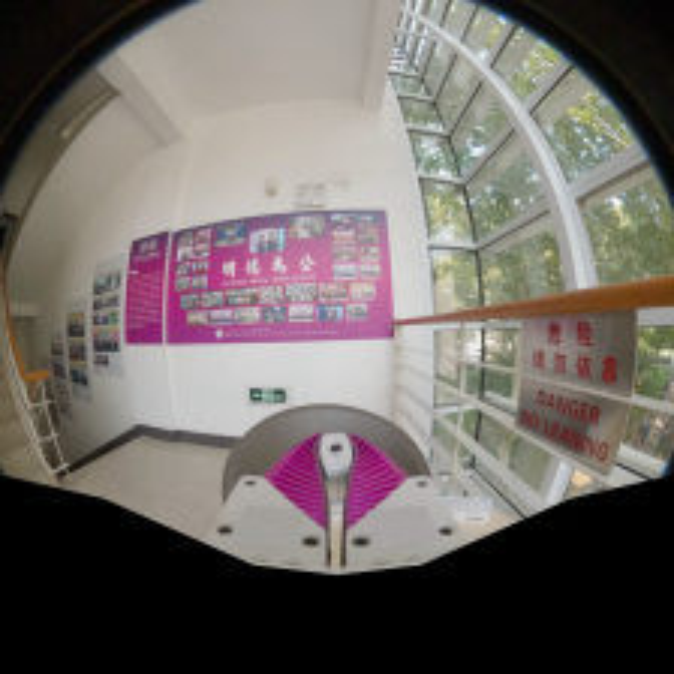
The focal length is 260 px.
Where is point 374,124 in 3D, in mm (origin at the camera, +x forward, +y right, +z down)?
(2233, 422, -2394)

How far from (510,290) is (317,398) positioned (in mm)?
1983

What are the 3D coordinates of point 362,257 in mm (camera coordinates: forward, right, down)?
(2266, 224, -700)

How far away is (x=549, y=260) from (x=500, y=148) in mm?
1132

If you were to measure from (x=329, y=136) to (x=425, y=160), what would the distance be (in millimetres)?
1107

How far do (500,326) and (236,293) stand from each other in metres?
2.430

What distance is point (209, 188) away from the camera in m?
2.233

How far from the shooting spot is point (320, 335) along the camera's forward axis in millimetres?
2304

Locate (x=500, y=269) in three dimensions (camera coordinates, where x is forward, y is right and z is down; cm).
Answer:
(200.3, 148.5, -60.6)

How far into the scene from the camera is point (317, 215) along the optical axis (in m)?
2.235

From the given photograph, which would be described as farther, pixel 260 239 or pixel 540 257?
pixel 260 239

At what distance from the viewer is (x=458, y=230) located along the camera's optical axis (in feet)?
7.786

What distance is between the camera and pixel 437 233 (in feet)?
7.791

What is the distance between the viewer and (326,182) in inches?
88.06

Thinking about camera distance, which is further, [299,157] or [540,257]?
[299,157]

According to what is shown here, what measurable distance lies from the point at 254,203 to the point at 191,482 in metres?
2.555

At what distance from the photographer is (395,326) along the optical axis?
2.191 metres

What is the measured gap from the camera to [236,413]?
2.332m

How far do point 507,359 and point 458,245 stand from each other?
1.202 meters

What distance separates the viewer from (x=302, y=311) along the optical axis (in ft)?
7.511

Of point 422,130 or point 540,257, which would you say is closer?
point 540,257
